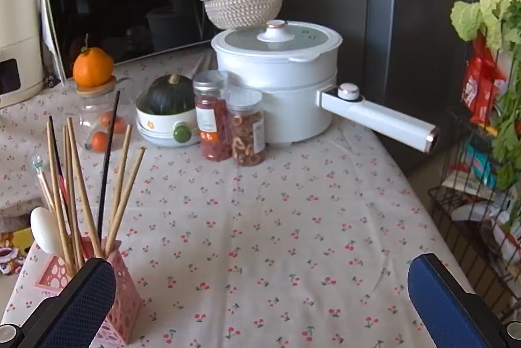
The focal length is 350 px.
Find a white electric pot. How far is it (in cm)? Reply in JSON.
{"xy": [287, 60], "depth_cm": 53.8}
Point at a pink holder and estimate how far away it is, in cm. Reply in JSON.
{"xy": [116, 329], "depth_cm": 30.3}
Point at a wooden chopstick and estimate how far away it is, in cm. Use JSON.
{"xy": [118, 221], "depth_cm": 30.0}
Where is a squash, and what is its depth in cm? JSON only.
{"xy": [170, 94], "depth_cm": 63.2}
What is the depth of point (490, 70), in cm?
45.8
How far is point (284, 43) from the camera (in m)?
0.59
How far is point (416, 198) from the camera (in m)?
0.52
